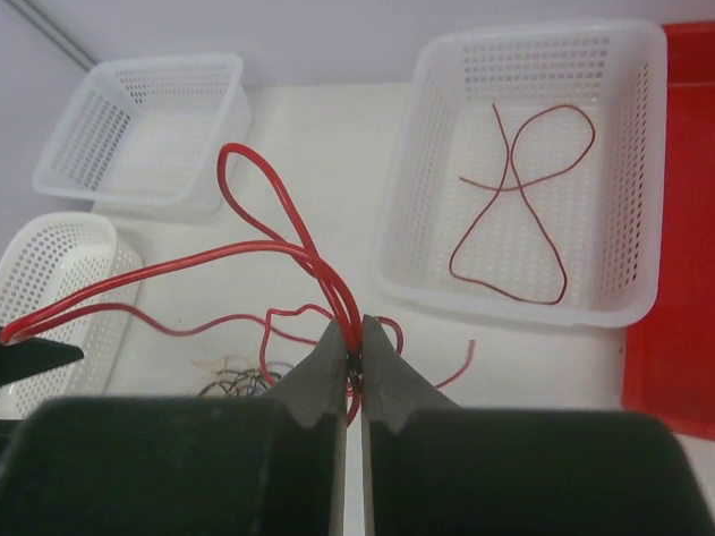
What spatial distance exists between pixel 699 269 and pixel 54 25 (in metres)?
1.032

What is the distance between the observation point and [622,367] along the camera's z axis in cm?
45.5

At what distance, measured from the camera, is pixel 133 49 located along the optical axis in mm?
779

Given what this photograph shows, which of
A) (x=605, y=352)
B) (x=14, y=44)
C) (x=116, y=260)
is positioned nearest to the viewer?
(x=605, y=352)

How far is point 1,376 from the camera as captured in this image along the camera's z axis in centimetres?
35.4

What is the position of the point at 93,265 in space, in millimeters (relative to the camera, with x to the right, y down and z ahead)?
(-448, -4, 744)

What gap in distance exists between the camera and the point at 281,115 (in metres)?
0.751

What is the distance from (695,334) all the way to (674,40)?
33.5cm

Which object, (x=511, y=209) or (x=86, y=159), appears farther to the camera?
(x=86, y=159)

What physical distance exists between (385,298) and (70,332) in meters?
0.519

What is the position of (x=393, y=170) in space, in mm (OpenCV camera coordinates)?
(42, -113, 515)

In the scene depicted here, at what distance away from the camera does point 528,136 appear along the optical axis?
587 millimetres

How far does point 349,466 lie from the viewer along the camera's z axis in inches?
19.70

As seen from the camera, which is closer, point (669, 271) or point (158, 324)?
point (669, 271)

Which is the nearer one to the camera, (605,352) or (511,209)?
(605,352)

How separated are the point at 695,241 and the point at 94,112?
957 mm

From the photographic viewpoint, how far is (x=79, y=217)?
0.681m

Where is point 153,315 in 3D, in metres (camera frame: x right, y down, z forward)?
(-0.313, 0.073, 0.674)

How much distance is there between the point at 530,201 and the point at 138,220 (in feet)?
2.077

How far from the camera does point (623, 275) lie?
42.1cm

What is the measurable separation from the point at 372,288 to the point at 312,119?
320mm

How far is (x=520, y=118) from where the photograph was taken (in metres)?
0.600

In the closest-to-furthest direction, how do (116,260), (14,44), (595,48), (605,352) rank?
(605,352) → (595,48) → (116,260) → (14,44)
